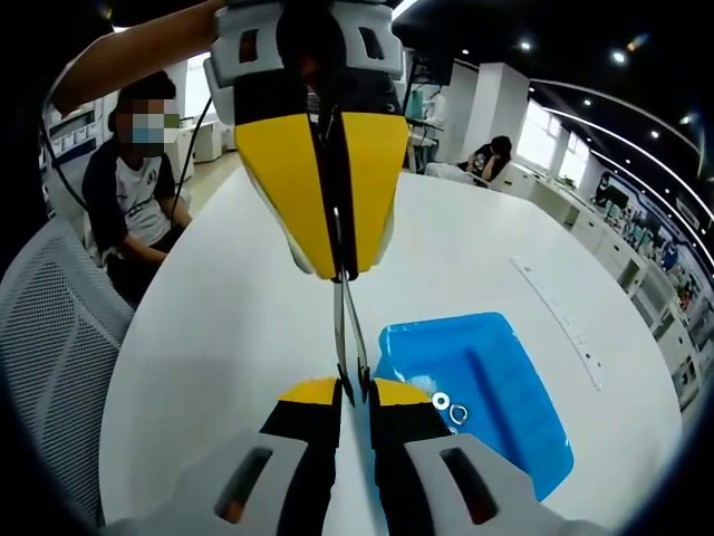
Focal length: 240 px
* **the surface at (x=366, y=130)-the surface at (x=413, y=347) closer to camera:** the surface at (x=366, y=130)
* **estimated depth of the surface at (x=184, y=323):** 7.4 inches
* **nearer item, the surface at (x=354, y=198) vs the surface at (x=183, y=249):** the surface at (x=354, y=198)
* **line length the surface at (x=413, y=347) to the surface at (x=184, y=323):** 8.7 inches
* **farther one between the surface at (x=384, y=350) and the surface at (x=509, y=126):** the surface at (x=509, y=126)
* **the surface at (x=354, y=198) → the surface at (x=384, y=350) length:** 4.7 inches
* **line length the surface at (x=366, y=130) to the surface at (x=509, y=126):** 185.1 inches
